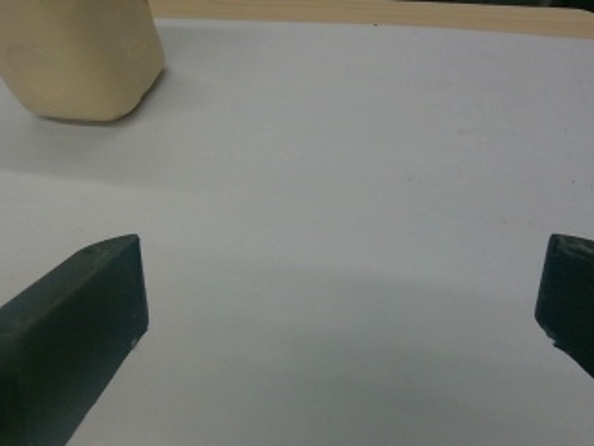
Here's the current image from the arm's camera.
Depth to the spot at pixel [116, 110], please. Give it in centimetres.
25.6 cm
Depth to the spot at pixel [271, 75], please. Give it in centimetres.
30.3 cm
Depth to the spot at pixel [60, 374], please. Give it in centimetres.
6.3 cm
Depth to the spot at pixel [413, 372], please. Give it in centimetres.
16.1 cm
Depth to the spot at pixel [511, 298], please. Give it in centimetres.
17.8 cm
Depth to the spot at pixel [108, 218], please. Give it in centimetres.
22.6 cm
